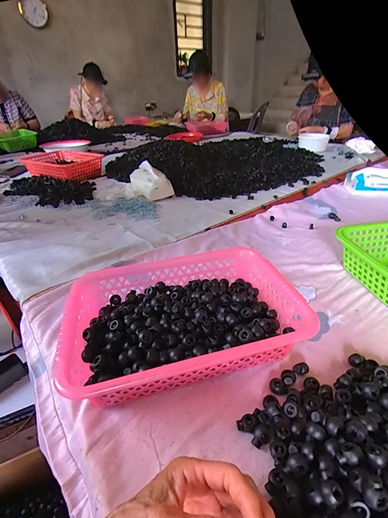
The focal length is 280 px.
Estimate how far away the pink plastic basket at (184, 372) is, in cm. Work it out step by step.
Endpoints: (54, 386), (317, 314)
True size ~ 39.1 cm
Apparent size = sqrt((317 - 54)**2 + (386 - 314)**2) = 273 px
Depth = focal length * true size / apparent size = 280 * 39.1 / 273 = 40.1 cm
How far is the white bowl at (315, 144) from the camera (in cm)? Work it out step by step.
Endpoints: (298, 139), (328, 142)
True size ~ 16.5 cm
Apparent size = sqrt((328 - 298)**2 + (142 - 139)**2) = 30 px
Depth = focal length * true size / apparent size = 280 * 16.5 / 30 = 154.0 cm
